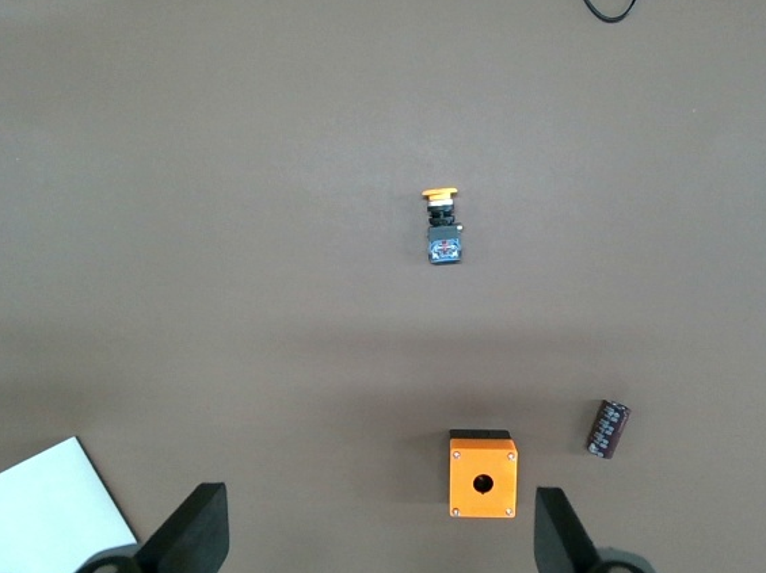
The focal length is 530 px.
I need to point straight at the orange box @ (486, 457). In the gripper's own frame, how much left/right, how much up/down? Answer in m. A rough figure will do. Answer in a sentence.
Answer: To line the gripper up with the orange box @ (486, 457) in its own frame, it should move 0.08 m to the right and 0.14 m down.
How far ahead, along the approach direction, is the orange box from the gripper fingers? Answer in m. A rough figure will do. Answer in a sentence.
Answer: The gripper's remaining advance to be level with the orange box is 0.38 m.
